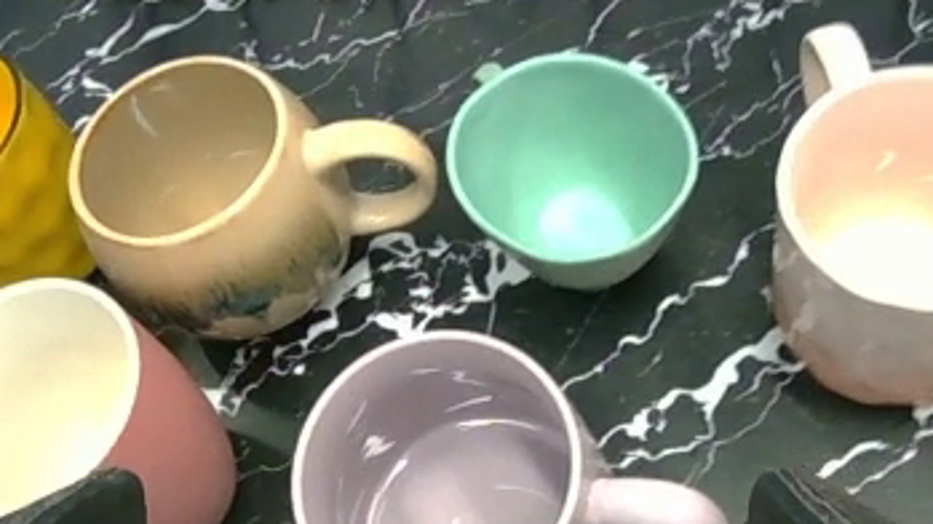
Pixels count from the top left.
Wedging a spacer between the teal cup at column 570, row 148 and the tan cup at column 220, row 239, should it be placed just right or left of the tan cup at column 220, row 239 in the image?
Right
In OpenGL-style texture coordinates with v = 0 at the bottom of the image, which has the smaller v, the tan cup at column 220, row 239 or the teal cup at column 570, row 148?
The tan cup
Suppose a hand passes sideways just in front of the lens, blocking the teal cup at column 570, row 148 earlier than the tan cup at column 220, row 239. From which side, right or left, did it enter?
Right
